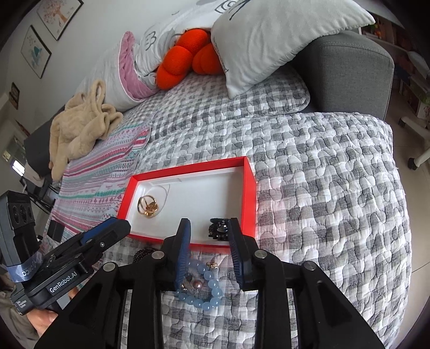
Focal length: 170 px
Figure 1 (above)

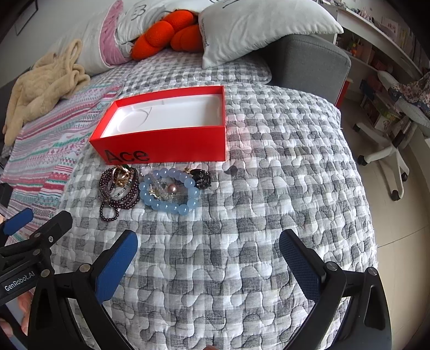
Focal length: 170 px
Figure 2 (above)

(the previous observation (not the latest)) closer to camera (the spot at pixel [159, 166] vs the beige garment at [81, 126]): spot at pixel [159, 166]
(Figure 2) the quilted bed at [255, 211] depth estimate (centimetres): 17.2
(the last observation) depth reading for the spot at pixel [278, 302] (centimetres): 11.8
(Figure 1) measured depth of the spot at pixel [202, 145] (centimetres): 29.3
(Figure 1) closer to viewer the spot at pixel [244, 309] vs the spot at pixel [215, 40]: spot at pixel [244, 309]
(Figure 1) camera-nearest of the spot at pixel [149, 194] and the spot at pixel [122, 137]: spot at pixel [149, 194]
